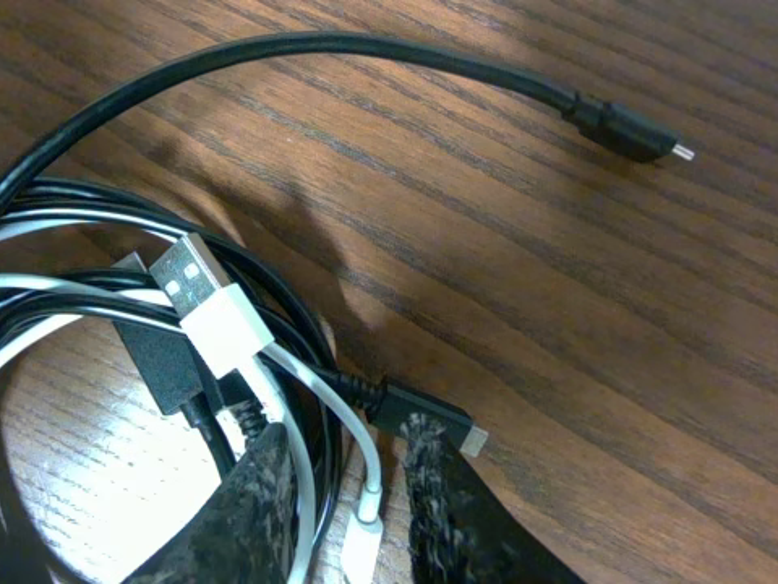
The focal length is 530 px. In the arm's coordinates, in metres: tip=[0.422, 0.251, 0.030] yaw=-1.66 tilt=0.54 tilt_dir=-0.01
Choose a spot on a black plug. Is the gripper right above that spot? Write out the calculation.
Black plug: at (608, 122)
Where the gripper would land: (344, 451)
Gap right in the picture ≈ 0.063 m
Gap up in the picture ≈ 0.079 m
Picture right, in the arm's axes = (cos(yaw), sin(yaw)) = (cos(-1.66), sin(-1.66)) = (-0.089, -0.996)
Picture up, in the arm's axes = (-sin(yaw), cos(yaw)) = (0.996, -0.089)
Move = gap right × picture right + gap up × picture up = 0.063 × (-0.089, -0.996) + 0.079 × (0.996, -0.089) = (0.073, -0.070) m
Target = tip + move = (0.422, 0.251) + (0.073, -0.070) = (0.495, 0.181) m
Distance to move = √(0.073² + (-0.070)²) = 0.101 m
Lined up (within 0.02 m)? 0.101 ≥ 0.02, so no
